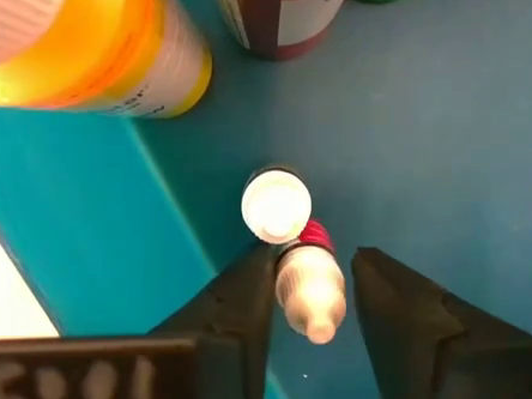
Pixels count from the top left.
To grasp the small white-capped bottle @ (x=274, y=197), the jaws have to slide left.
